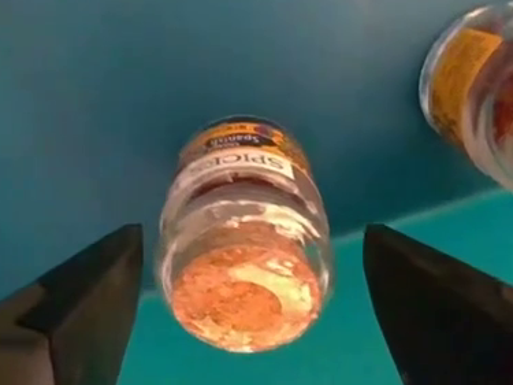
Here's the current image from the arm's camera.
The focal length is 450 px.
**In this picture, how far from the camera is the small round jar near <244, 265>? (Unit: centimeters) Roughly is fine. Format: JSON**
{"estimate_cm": 8}

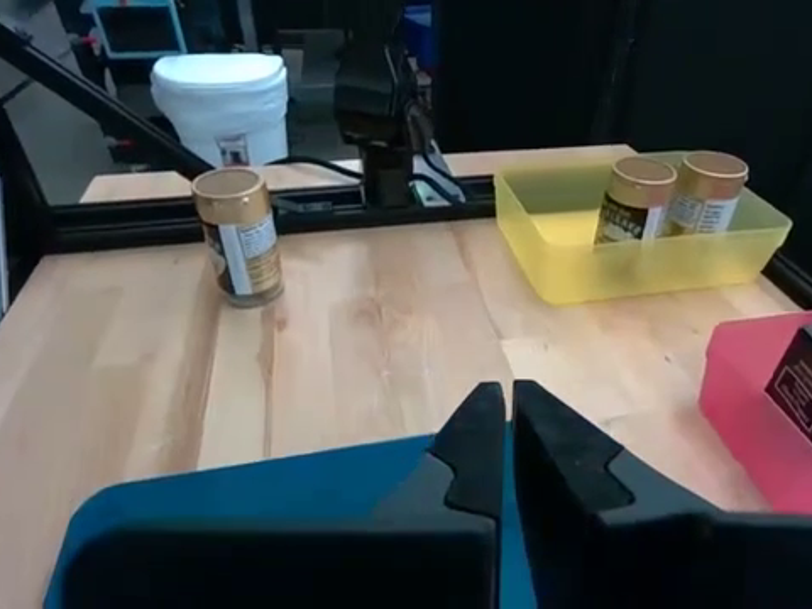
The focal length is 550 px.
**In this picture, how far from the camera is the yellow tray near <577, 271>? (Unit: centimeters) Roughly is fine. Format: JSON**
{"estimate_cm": 49}

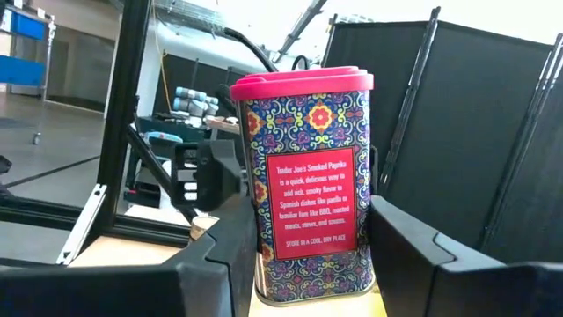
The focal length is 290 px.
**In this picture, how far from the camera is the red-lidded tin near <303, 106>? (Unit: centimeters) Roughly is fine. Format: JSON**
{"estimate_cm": 9}

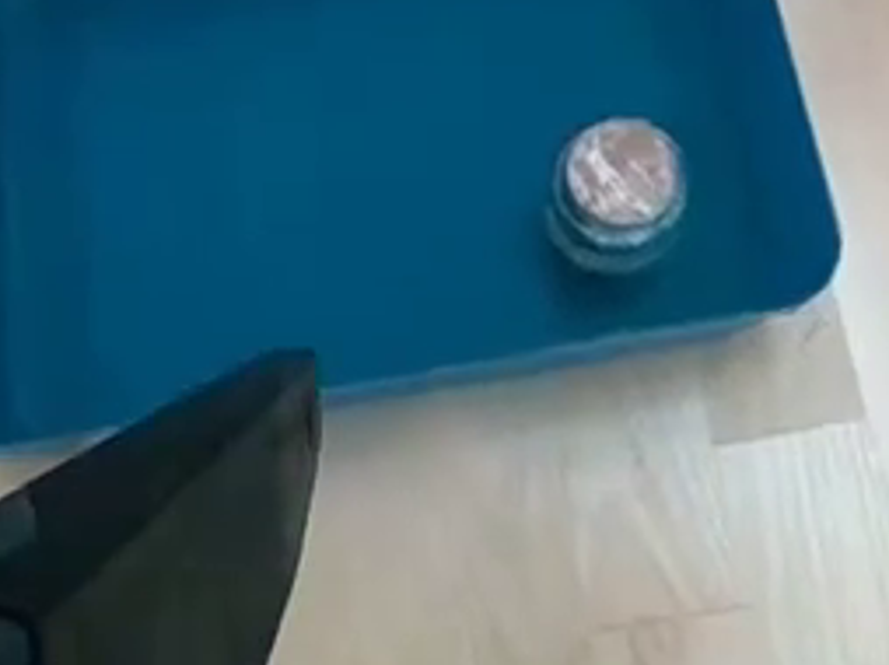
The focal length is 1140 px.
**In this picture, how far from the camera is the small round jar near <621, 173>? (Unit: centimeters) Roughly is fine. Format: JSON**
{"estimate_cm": 31}

